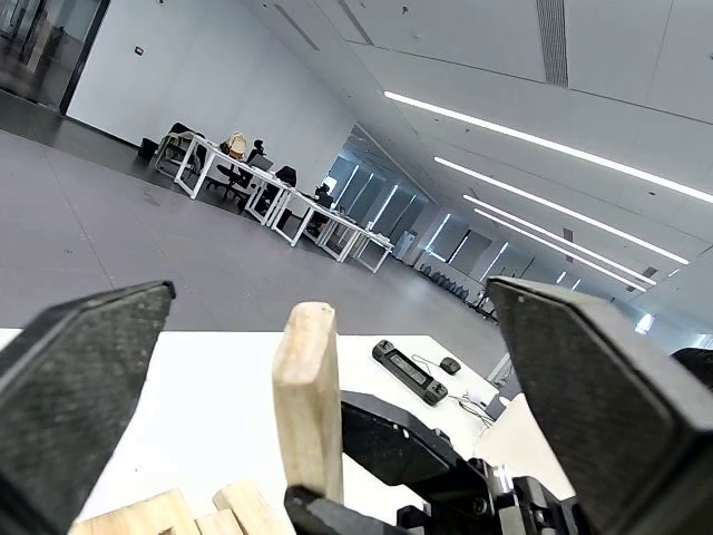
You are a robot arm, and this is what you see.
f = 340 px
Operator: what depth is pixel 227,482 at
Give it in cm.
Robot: Around 35.0 cm.
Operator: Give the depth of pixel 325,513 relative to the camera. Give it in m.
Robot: Around 0.128 m.
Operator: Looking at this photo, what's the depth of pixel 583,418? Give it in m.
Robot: Around 0.072 m.
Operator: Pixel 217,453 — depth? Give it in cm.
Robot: Around 37.3 cm.
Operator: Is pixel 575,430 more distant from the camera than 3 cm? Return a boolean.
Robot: True
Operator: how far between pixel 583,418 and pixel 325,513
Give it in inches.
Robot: Around 4.0 in.
